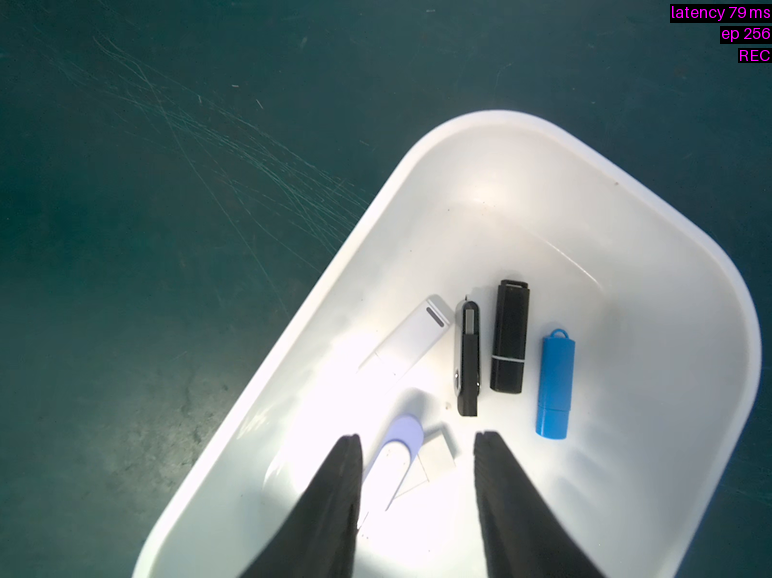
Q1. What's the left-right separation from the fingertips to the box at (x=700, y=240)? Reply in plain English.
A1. Approximately 12.0 centimeters right.

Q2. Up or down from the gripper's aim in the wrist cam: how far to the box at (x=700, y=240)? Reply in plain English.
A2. Move 4.0 centimeters up.

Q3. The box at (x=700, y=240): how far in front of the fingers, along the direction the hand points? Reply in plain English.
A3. About 6.6 centimeters, forward only.

